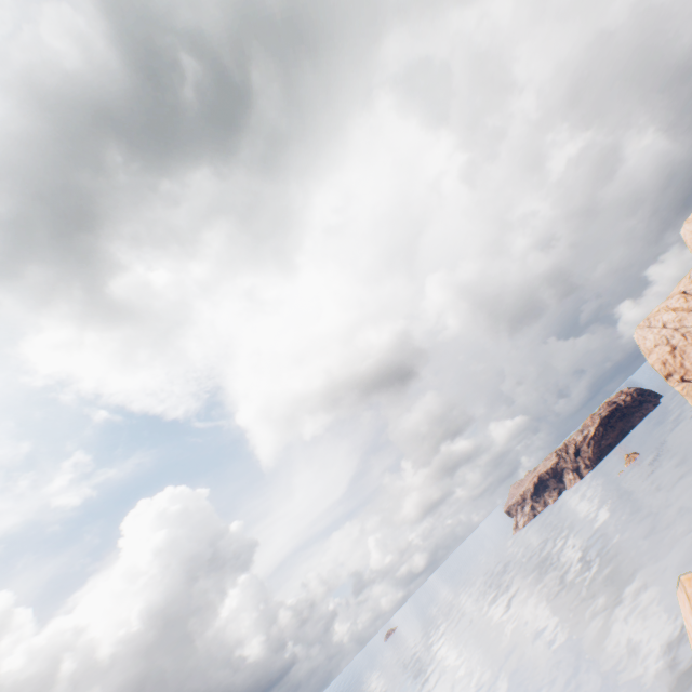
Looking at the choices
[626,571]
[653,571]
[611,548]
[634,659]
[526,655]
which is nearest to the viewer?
[634,659]

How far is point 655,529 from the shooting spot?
70.2 meters

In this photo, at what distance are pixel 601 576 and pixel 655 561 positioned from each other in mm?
15653

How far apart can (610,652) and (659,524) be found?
31826mm

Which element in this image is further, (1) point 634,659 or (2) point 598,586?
(2) point 598,586

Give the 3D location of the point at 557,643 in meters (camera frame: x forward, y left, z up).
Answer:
(66.06, -40.36, -56.88)

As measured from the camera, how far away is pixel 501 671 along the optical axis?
2977 inches

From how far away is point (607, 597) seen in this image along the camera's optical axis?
6494cm

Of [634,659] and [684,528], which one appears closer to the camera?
[634,659]

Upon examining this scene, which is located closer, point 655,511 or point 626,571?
point 626,571

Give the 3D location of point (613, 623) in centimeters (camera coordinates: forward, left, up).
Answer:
(5716, -4421, -4581)

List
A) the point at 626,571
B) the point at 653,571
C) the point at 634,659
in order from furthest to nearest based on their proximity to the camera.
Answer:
1. the point at 626,571
2. the point at 653,571
3. the point at 634,659

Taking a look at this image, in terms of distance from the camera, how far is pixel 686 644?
42344 millimetres

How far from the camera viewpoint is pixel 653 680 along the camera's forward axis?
42.0 metres

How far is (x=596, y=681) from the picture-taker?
49.7m

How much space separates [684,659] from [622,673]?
1004cm

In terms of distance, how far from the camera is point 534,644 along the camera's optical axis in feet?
240

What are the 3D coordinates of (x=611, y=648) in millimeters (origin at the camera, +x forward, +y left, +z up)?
(52750, -40469, -46074)

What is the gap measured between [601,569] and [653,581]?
2095 centimetres

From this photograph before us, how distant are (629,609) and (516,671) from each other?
2927cm

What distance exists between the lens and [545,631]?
73688mm

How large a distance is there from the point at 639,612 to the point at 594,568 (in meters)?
28.4

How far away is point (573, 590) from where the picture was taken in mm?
78188
